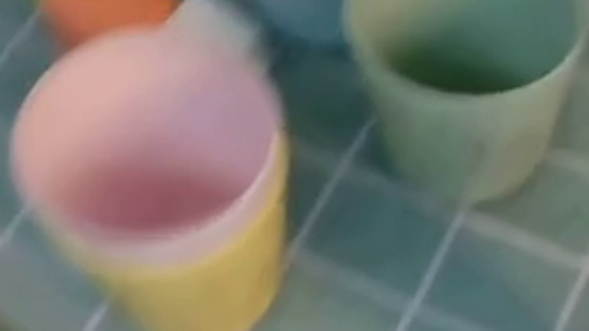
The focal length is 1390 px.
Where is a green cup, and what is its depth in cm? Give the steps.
Pixel: (463, 17)
Endpoints: (345, 17), (565, 93)
Size in the image = sqrt((565 - 345)^2 + (93 - 17)^2) = 233 px
Actual size ≈ 7.7 cm
Depth = focal length * actual size / size in the image = 1390 * 7.7 / 233 = 45.9 cm
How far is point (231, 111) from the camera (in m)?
0.442
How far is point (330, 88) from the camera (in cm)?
54.5
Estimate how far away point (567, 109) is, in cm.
53.7
